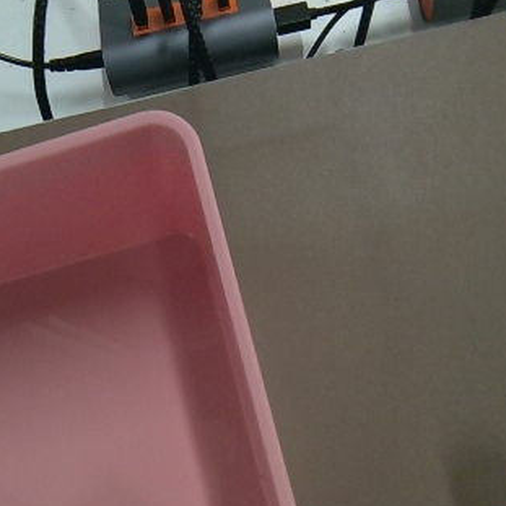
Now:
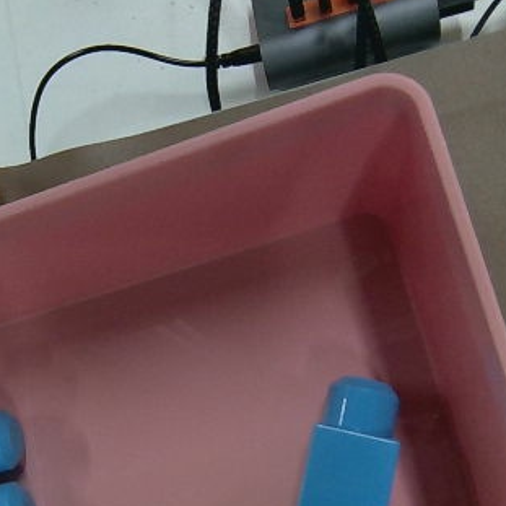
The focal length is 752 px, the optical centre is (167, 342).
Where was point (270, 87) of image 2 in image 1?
[115, 93]
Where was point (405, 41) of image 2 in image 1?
[247, 55]
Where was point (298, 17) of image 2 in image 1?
[141, 24]
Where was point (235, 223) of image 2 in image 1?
[42, 243]
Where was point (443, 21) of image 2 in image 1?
[281, 39]
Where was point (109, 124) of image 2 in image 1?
out of view
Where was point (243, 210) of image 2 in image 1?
[46, 231]
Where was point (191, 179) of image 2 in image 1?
out of view
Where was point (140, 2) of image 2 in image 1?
out of view
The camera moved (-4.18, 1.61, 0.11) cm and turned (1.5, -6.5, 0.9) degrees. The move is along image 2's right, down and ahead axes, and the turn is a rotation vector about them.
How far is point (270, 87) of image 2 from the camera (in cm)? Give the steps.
In image 1: (115, 93)
Lens distortion: small
With the camera's turn undone = (115, 93) rotated by (-1.5, 6.5, -0.9) degrees = (197, 115)
Parallax in x = 197 - 270 = -73 px
Pixels from centre = 197 - 167 = 30 px
Depth = (focal length * move right - pixels from centre * move ahead) / parallax = (752 * (-4.18) - 30 * 0.11) / (-73) = (-3143.36 - 3.3) / (-73) = -3146.66 / (-73) = 43.1 cm
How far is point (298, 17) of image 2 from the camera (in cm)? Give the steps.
In image 1: (141, 24)
Lens distortion: small
With the camera's turn undone = (141, 24) rotated by (-1.5, 6.5, -0.9) degrees = (221, 46)
Parallax in x = 221 - 298 = -77 px
Pixels from centre = 221 - 167 = 54 px
Depth = (focal length * move right - pixels from centre * move ahead) / parallax = (752 * (-4.18) - 54 * 0.11) / (-77) = (-3143.36 - 5.94) / (-77) = -3149.3 / (-77) = 40.9 cm
